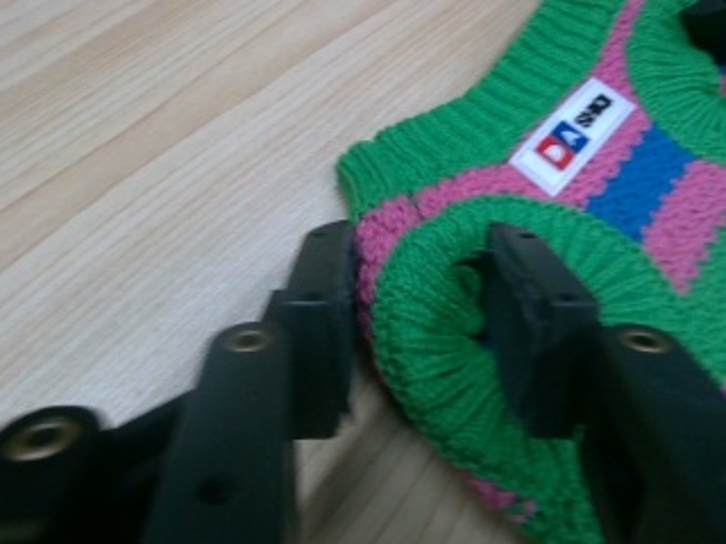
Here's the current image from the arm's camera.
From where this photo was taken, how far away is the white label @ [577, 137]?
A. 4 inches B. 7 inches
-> A
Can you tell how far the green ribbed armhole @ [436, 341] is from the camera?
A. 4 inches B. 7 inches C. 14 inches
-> A
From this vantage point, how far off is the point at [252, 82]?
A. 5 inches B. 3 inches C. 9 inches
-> A
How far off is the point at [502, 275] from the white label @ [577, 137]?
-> 2 inches
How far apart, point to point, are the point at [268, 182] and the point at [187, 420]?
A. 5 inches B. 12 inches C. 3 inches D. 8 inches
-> C
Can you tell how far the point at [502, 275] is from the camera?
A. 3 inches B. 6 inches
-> A
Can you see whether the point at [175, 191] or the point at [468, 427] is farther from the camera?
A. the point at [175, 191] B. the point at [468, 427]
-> A
